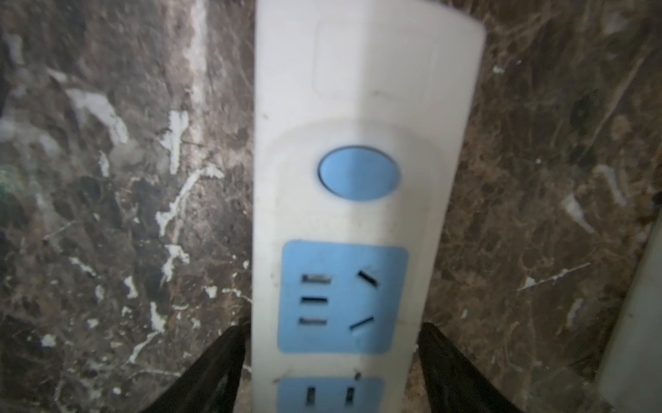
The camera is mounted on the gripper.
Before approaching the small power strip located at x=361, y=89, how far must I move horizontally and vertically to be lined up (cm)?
0.8 cm right and 8.6 cm up, then it's aligned.

